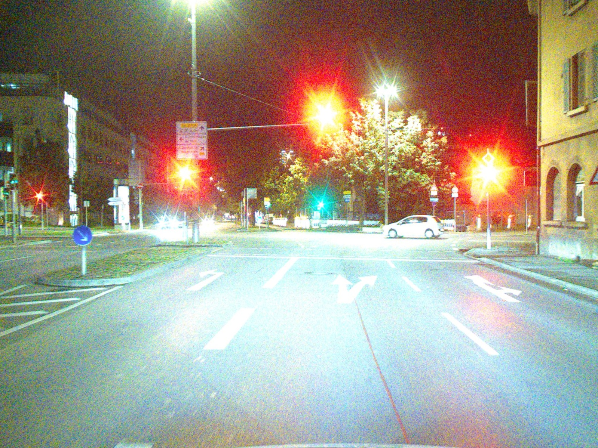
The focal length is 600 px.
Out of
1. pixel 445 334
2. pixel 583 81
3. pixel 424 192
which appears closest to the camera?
pixel 445 334

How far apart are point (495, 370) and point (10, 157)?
3286 inches

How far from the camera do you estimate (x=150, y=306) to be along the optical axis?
1037cm

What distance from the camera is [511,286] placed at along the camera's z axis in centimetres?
1362

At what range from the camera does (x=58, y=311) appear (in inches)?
388

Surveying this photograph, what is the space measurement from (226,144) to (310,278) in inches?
629

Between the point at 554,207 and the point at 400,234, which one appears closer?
the point at 554,207

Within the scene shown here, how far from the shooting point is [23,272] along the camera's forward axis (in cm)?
1661

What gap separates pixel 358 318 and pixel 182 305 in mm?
3134

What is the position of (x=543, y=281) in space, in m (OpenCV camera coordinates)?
(5.99, 1.35, 14.59)

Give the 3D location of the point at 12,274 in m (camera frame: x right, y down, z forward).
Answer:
(-7.34, 1.24, 15.81)

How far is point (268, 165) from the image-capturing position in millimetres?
77659

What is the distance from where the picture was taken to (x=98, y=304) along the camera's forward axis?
10553 mm

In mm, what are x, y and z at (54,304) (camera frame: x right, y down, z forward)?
(-4168, 1311, 10484)

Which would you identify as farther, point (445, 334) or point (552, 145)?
point (552, 145)

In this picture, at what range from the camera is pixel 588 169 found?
18.0 m

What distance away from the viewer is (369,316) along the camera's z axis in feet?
31.6

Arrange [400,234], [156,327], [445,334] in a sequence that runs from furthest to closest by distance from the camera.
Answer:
[400,234]
[156,327]
[445,334]

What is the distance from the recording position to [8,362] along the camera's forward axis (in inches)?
255

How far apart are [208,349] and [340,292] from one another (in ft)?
18.6

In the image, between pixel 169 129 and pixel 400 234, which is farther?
pixel 400 234

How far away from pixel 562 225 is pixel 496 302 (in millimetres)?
10136

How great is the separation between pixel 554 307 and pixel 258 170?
225ft
